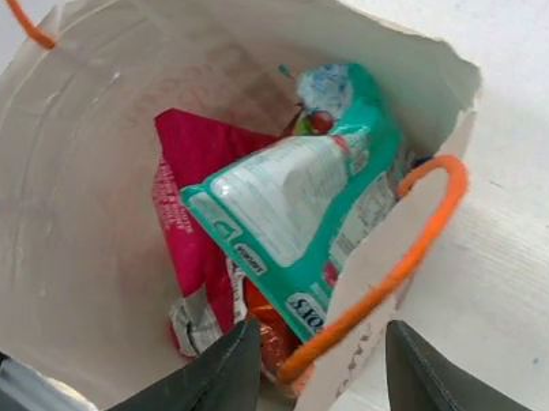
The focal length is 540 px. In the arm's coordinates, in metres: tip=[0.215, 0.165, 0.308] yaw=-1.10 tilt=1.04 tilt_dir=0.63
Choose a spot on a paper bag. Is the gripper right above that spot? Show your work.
Paper bag: at (68, 287)
Where the gripper would land: (420, 340)
Gap right in the picture ≈ -0.158 m
Gap up in the picture ≈ 0.024 m
Picture right, in the arm's axes = (cos(yaw), sin(yaw)) = (cos(-1.10), sin(-1.10)) = (0.454, -0.891)
Picture up, in the arm's axes = (-sin(yaw), cos(yaw)) = (0.891, 0.454)
Move = gap right × picture right + gap up × picture up = -0.158 × (0.454, -0.891) + 0.024 × (0.891, 0.454) = (-0.050, 0.152) m
New position = tip + move = (0.215, 0.165) + (-0.050, 0.152) = (0.165, 0.317) m
Distance to move = √((-0.050)² + 0.152²) = 0.160 m
Lined up (within 0.02 m)? 0.160 ≥ 0.02, so no
